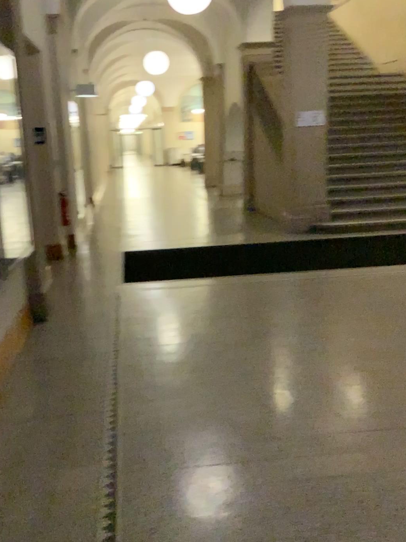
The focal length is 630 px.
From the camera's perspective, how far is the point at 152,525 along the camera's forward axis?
2530 mm

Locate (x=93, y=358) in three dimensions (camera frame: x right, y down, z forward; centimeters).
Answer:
(-78, 62, 446)

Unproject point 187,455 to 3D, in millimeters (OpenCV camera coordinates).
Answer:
(-74, 900, 3079)

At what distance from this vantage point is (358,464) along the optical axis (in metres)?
2.96

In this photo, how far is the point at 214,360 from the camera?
14.3ft

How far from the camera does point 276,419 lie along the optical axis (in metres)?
3.45

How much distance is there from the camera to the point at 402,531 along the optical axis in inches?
96.9

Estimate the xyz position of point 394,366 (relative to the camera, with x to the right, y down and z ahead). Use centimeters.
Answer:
(125, 63, 414)

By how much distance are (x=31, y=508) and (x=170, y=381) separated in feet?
4.79

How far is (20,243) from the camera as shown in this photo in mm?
4110

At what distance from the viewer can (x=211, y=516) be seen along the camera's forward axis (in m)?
2.58

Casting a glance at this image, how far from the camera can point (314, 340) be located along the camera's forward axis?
15.5 ft

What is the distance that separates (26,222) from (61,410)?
5.35 feet

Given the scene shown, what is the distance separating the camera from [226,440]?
10.6ft
